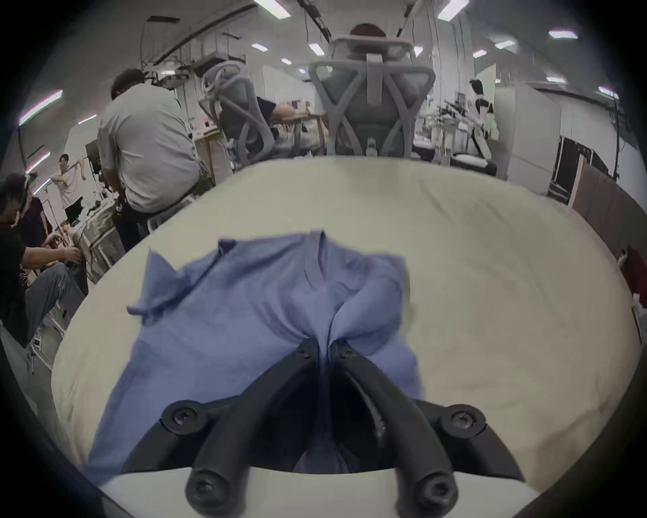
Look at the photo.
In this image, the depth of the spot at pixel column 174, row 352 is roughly 132 mm.
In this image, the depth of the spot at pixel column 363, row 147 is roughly 794 mm.
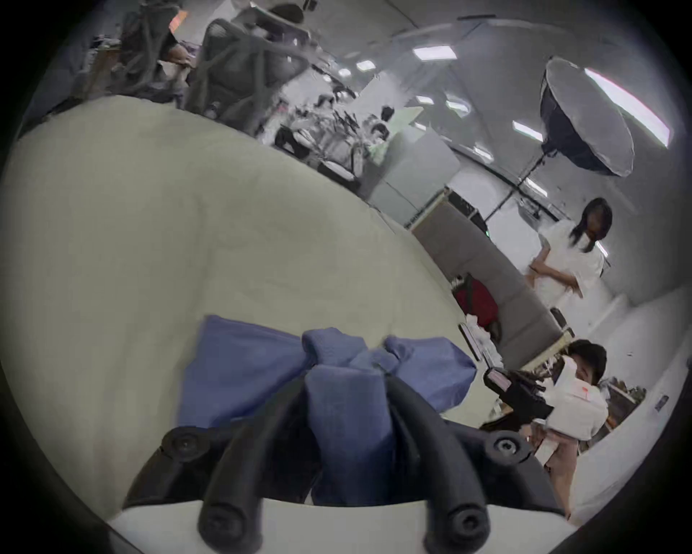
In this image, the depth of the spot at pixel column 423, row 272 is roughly 841 mm.
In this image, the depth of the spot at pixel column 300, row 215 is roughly 453 mm.
